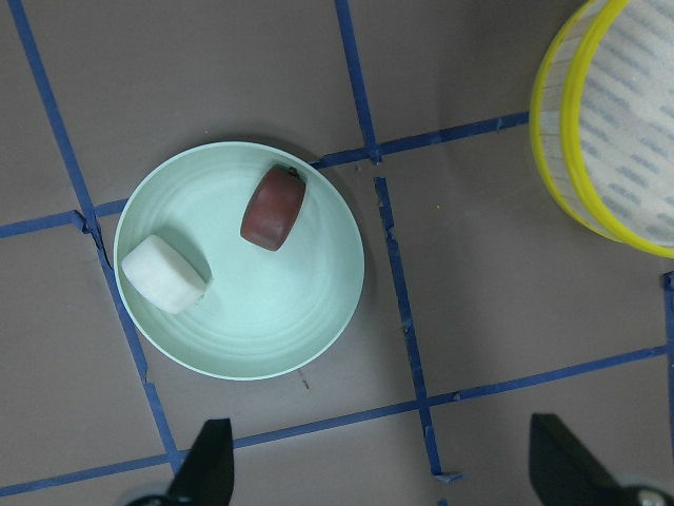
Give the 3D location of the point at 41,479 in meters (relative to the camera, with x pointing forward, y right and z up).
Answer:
(0.462, -0.286, -0.217)

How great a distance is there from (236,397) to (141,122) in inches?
9.99

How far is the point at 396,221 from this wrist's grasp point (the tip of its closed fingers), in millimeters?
272

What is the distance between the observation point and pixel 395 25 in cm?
37.6

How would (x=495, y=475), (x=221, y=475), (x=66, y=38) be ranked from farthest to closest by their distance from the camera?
1. (x=495, y=475)
2. (x=66, y=38)
3. (x=221, y=475)

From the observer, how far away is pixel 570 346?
45.4 cm

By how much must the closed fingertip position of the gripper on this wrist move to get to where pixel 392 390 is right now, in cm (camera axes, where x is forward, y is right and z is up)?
(29.7, 3.6, -7.1)

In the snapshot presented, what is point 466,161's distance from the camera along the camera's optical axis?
0.406m

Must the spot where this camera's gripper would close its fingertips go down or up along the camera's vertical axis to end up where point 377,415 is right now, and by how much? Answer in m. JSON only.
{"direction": "down", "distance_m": 0.097}

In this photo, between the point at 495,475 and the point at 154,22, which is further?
the point at 495,475

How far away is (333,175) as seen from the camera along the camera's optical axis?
404mm

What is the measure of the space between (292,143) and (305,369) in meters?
0.202

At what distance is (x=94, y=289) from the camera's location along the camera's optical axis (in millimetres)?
418

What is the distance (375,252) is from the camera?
422 millimetres

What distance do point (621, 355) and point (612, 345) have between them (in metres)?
0.016

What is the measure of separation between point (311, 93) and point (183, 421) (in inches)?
12.48

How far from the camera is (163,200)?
0.396 metres

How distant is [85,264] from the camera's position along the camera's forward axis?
412 mm

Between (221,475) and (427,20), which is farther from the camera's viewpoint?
(427,20)

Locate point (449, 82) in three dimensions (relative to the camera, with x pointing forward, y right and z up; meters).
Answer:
(0.389, 0.086, 0.135)

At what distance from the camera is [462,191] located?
41.2 cm

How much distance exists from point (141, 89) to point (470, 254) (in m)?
0.302

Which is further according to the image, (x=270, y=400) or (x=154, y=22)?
(x=270, y=400)

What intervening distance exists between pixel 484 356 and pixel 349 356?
12.6 cm

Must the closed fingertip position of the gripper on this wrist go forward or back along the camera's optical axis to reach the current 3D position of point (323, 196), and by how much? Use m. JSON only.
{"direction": "forward", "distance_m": 0.240}

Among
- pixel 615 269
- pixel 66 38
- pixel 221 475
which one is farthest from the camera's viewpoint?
pixel 615 269

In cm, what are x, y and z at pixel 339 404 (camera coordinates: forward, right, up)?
(45.8, -0.2, -14.3)
